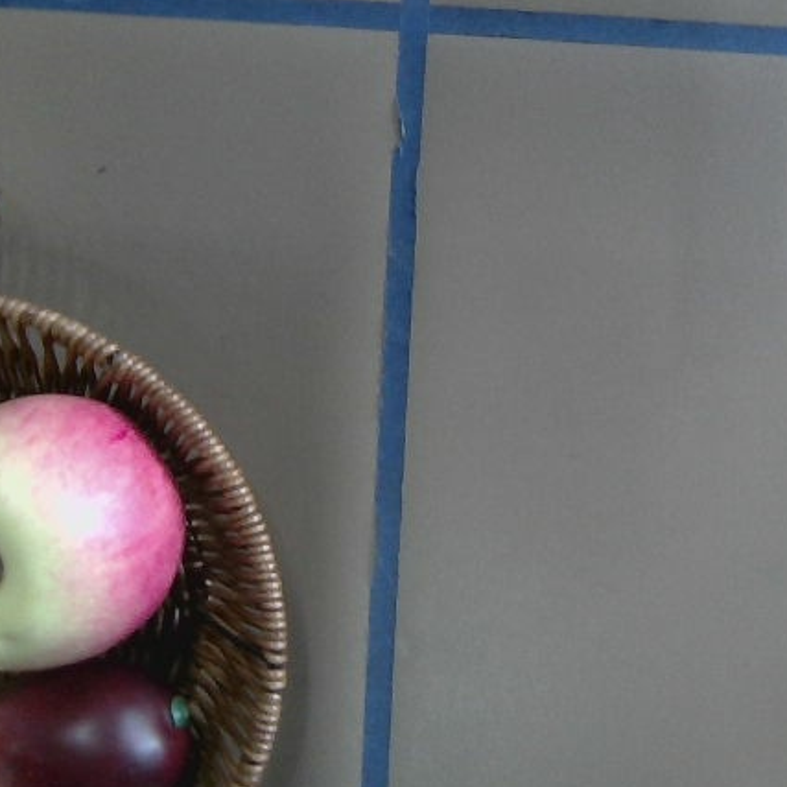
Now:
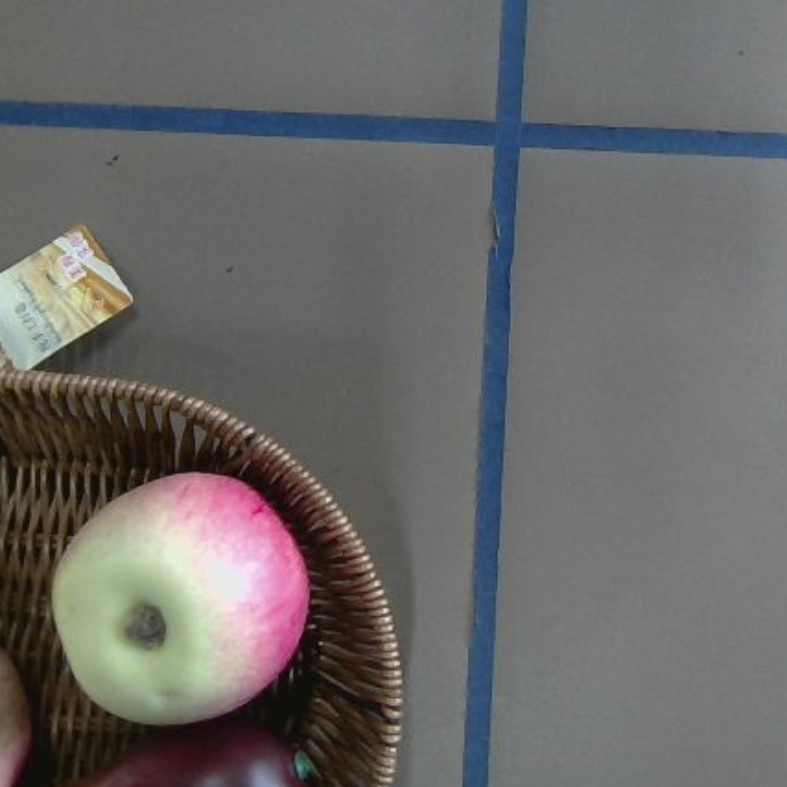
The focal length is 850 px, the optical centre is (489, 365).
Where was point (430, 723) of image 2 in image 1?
[329, 666]
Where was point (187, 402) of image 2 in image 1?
[39, 315]
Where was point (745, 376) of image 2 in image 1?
[674, 295]
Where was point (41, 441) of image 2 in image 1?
out of view
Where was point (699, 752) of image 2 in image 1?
[616, 694]
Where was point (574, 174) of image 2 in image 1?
[489, 66]
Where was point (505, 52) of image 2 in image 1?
out of view
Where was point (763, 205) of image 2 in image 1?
[699, 104]
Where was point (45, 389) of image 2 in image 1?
out of view
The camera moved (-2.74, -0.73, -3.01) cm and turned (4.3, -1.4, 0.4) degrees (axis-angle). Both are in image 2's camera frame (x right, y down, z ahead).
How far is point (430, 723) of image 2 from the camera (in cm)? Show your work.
In image 1: (329, 666)
Lens distortion: small
Without the rotation = (329, 666) rotated by (-4.3, 1.4, -0.4) degrees = (348, 739)
Disparity in x = 348 - 430 = -82 px
Pixels from centre = 348 - 489 = -141 px
Depth = (focal length · move right - pixels from centre · move ahead) / disparity = (850 · (-2.74) - (-141) · (-3.01)) / (-82) = (-2329 - 424.41) / (-82) = -2753.41 / (-82) = 33.6 cm
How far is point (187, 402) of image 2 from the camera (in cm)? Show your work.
In image 1: (39, 315)
Lens distortion: small
Without the rotation = (39, 315) rotated by (-4.3, 1.4, -0.4) degrees = (66, 382)
Disparity in x = 66 - 187 = -121 px
Pixels from centre = 66 - 489 = -423 px
Depth = (focal length · move right - pixels from centre · move ahead) / disparity = (850 · (-2.74) - (-423) · (-3.01)) / (-121) = (-2329 - 1273.23) / (-121) = -3602.23 / (-121) = 29.8 cm
